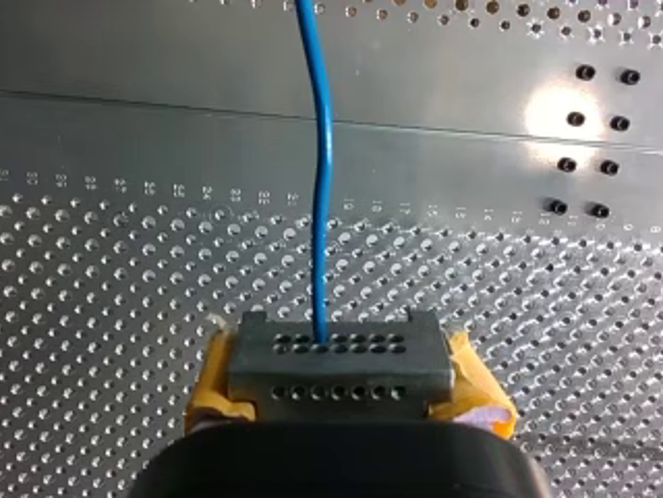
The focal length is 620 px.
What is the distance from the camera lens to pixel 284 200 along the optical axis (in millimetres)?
440

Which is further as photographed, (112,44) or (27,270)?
(27,270)

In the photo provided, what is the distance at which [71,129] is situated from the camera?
42.5cm

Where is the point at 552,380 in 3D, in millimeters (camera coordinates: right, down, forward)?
(170, 102, 482)

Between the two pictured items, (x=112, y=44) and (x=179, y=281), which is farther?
(x=179, y=281)

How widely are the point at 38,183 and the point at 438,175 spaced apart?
0.911 ft

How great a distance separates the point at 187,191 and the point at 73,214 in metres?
0.083

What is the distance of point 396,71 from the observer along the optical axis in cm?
41.7

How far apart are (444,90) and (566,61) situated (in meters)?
0.081

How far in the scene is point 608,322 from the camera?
0.468m

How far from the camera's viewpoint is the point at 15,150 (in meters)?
0.429

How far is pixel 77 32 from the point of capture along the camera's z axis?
16.06 inches

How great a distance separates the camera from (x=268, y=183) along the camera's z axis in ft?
1.433

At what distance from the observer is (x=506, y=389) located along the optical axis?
1.584ft

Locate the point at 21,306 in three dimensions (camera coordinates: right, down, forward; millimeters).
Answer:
(-228, 42, 460)

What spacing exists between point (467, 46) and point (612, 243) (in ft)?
0.575

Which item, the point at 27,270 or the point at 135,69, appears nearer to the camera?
the point at 135,69
